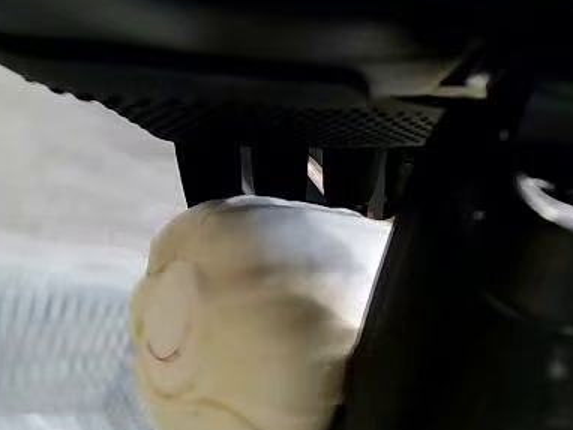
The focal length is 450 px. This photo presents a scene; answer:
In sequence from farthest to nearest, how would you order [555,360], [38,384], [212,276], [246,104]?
[38,384]
[212,276]
[246,104]
[555,360]

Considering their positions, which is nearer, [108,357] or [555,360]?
[555,360]

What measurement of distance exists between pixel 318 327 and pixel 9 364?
0.456m

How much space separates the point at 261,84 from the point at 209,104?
0.014m

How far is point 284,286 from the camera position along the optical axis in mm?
91

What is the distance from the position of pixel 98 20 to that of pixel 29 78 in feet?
0.066

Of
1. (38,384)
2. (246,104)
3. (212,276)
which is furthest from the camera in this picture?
(38,384)

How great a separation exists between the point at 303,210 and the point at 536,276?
0.208 ft

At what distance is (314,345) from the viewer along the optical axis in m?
0.086

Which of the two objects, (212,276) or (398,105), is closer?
(398,105)

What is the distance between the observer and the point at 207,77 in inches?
2.50

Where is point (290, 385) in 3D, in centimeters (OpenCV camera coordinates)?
(0.1, 3.4, 8.6)

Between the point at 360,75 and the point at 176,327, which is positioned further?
the point at 176,327

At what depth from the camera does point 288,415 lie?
0.087 metres

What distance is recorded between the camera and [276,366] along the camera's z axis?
87 millimetres

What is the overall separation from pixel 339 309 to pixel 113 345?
452mm

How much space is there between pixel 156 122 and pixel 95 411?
452 mm

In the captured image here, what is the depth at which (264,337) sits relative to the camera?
0.290 ft

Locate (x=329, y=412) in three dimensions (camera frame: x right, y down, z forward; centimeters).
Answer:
(0.9, 3.9, 8.6)

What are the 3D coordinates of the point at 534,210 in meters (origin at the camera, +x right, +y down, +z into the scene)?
(0.027, 0.000, 0.047)

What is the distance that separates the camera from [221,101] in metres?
0.072

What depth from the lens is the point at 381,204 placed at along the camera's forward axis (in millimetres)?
136

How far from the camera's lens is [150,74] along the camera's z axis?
0.066 meters
